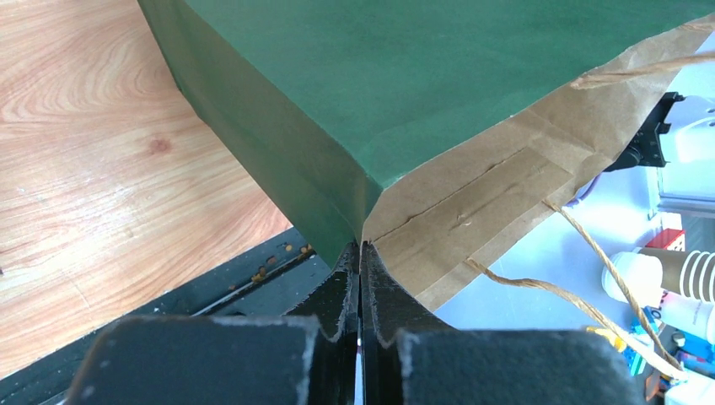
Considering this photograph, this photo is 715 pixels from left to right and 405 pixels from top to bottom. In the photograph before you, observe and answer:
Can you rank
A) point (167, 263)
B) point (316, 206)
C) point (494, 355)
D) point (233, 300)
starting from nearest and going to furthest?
1. point (494, 355)
2. point (316, 206)
3. point (167, 263)
4. point (233, 300)

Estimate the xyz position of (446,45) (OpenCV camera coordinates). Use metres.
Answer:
(0.030, -0.058, 0.130)

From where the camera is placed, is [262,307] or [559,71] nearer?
[559,71]

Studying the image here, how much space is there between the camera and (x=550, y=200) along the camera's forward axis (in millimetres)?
243

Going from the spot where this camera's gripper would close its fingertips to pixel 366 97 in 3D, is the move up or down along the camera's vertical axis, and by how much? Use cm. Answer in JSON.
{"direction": "up", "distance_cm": 5.2}

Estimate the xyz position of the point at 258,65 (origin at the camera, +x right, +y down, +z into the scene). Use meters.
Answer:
(-0.036, -0.049, 0.125)

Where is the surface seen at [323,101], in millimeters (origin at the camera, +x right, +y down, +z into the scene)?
(-13, -33, 115)

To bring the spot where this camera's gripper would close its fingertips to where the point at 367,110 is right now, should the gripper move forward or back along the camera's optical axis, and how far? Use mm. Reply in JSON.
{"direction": "back", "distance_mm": 38}

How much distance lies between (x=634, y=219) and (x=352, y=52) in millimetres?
807

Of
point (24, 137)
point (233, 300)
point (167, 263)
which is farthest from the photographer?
point (233, 300)

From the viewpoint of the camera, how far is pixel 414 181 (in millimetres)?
236

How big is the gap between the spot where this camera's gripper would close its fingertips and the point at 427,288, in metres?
0.068

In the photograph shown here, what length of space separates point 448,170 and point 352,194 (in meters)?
0.146

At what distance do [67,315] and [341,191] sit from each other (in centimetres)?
29.2

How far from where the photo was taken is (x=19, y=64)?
251mm

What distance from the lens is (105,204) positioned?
0.286 meters

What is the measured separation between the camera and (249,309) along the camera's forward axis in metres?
0.354

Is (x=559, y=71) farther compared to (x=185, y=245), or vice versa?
(x=185, y=245)

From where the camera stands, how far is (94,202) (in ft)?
0.926

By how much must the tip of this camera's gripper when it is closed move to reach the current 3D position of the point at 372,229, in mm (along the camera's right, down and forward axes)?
(6, -3, 68)

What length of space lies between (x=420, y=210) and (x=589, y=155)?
0.444ft

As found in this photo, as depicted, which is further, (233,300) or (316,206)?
(233,300)

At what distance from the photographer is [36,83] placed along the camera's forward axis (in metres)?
0.256

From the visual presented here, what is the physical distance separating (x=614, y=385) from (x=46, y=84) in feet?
1.160

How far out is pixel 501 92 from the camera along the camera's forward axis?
0.387 feet

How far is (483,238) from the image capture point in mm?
221

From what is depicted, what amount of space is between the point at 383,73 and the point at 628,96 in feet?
0.688
